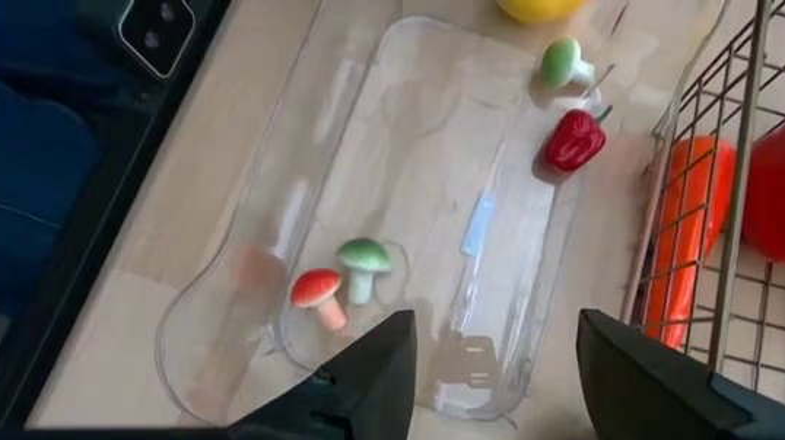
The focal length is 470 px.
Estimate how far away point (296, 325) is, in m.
0.262
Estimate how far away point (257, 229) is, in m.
0.268
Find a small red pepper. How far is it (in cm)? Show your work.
Position in the image: (575, 139)
Edges: (547, 167), (594, 120)
Span in pixels = √((594 - 547)² + (167 - 120)²) = 66 px
Actual span ≈ 3.7 cm
Distance = focal length · actual span / span in pixels = 470 · 3.7 / 66 = 26.3 cm
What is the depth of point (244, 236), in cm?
26.6
